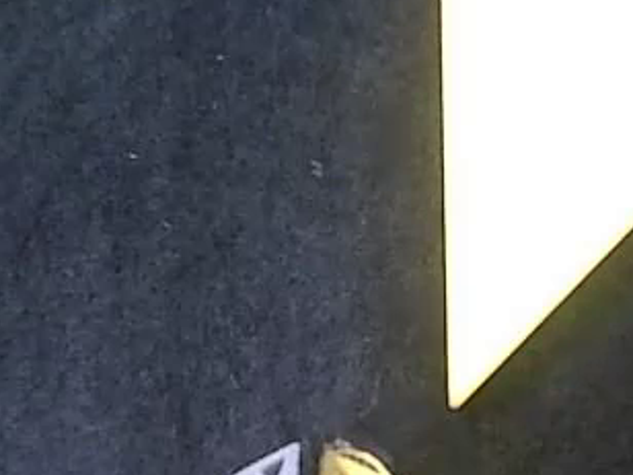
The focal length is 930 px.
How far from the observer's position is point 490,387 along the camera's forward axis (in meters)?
0.15

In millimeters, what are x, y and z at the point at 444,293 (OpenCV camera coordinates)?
(22, 9, 154)

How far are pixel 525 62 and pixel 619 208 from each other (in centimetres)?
3.1

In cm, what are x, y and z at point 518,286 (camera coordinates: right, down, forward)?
(3.4, 0.8, 15.3)

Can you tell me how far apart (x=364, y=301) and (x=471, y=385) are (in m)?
0.02

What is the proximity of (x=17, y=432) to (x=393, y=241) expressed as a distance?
0.235 feet

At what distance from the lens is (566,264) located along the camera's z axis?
0.501 ft

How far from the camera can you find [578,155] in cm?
15.7

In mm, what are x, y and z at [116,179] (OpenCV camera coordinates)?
(-35, -10, 167)

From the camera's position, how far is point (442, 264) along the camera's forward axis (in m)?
0.16

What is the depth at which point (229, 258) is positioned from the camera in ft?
0.53

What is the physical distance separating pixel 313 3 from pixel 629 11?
0.181ft

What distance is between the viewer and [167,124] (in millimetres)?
168

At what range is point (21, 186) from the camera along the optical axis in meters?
0.17

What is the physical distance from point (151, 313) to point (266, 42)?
0.05 m

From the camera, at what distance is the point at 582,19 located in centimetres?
16.3

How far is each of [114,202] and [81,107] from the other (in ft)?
0.06

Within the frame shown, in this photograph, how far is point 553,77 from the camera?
6.37 inches
